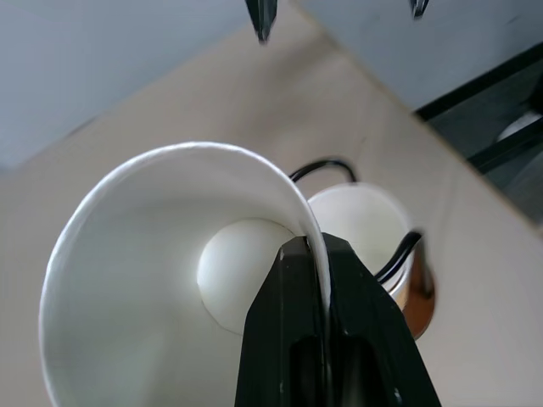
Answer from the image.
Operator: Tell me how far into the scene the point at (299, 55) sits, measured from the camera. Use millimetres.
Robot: Around 455 millimeters
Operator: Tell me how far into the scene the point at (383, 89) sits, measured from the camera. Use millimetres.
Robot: Around 375 millimeters
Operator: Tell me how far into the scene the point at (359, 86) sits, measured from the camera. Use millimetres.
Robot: Around 390 millimeters
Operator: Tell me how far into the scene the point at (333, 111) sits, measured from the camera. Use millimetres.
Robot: Around 387 millimeters
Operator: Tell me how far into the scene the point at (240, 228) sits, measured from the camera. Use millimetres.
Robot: Around 138 millimeters
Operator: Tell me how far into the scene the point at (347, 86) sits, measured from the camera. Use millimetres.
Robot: Around 396 millimeters
